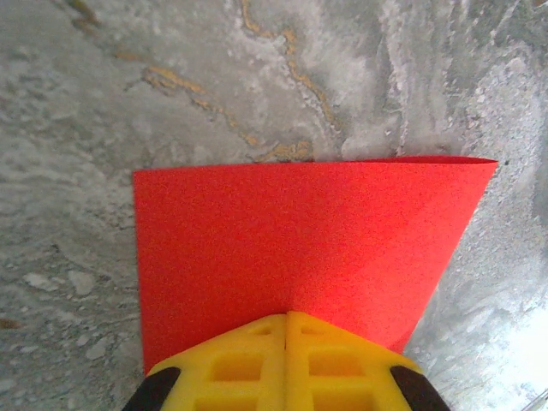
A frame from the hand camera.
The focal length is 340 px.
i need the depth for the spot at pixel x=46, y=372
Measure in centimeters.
6 cm
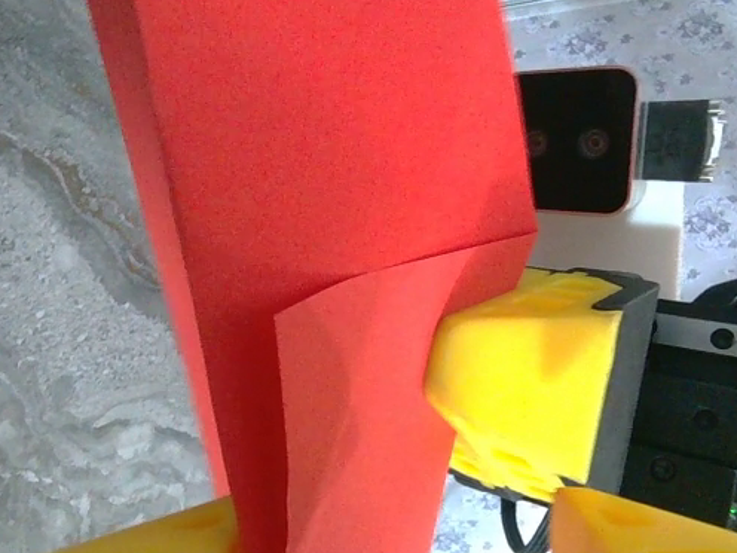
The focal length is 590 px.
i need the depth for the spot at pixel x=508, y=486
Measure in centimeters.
14 cm
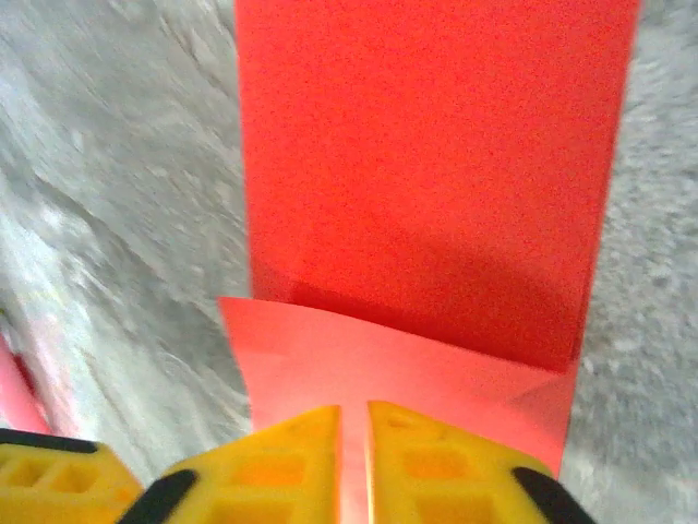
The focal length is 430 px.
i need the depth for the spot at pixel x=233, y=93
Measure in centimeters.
13 cm
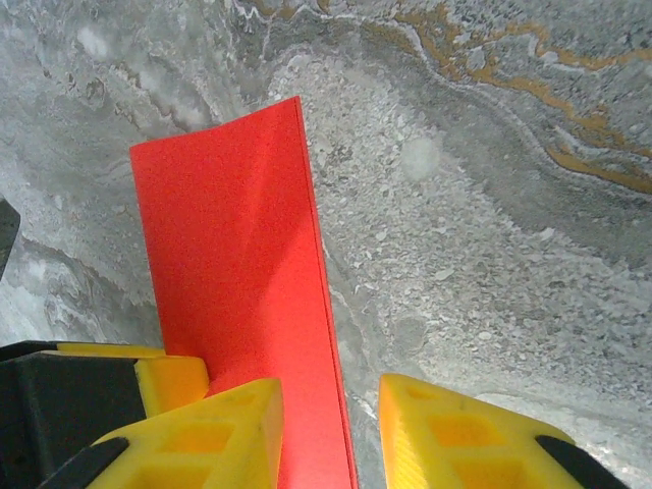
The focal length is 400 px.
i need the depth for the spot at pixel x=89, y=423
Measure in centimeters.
13 cm
